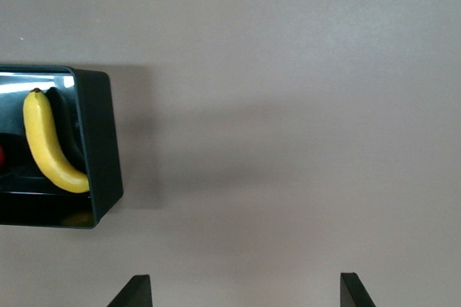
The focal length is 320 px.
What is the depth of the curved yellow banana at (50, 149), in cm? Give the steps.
True span ≈ 16.6 cm
Endpoints: (25, 99), (73, 192)
Apparent span = sqrt((73 - 25)^2 + (192 - 99)^2) = 105 px
Distance = focal length * true span / apparent span = 320 * 16.6 / 105 = 50.6 cm
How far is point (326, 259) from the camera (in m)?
0.59
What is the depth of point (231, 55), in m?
0.50
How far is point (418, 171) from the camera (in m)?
0.53
